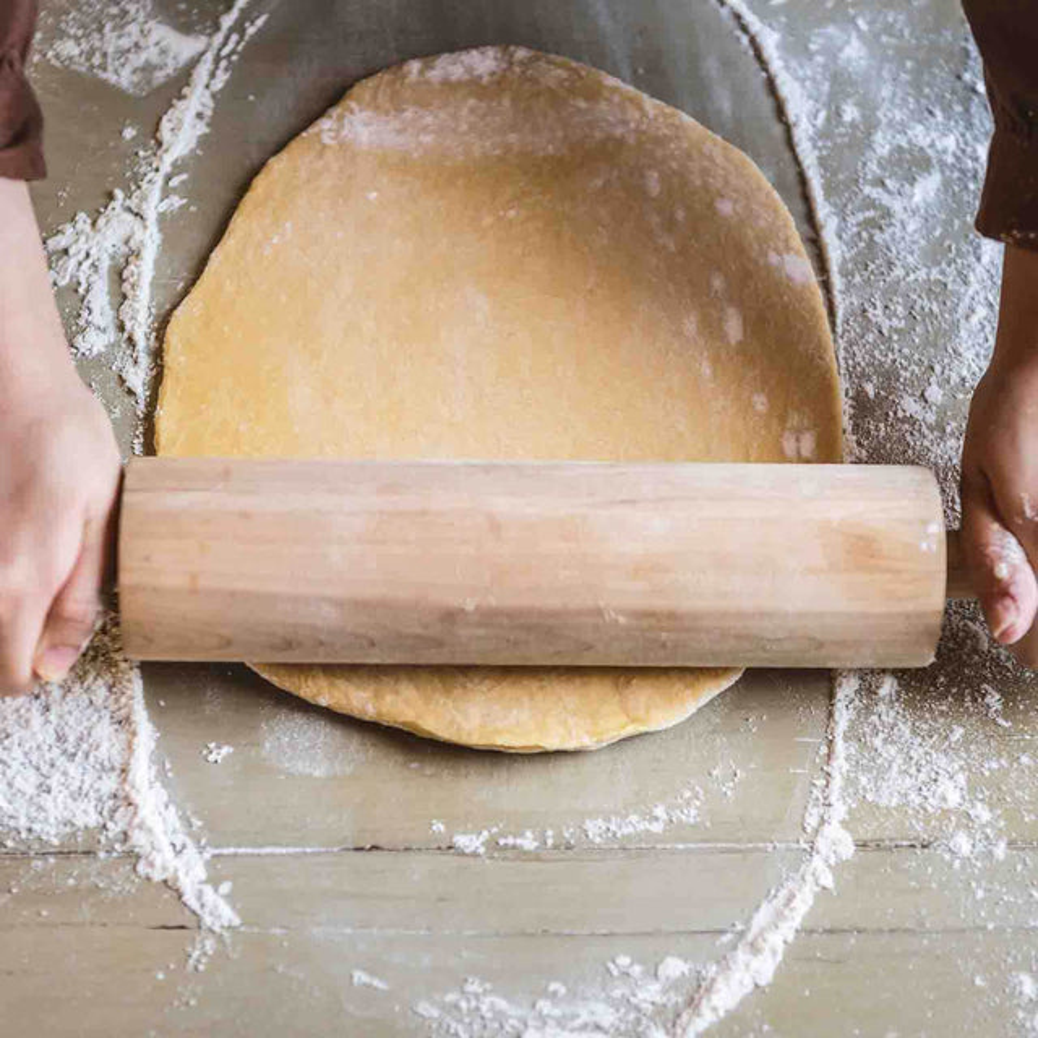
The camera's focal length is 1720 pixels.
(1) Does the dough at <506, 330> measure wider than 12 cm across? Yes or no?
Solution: Yes.
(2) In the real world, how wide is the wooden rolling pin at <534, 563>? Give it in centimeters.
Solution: 5.9 cm.
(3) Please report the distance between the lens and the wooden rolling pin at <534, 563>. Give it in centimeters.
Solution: 51.4 cm.
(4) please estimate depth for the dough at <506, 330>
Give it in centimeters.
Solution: 58.6 cm.
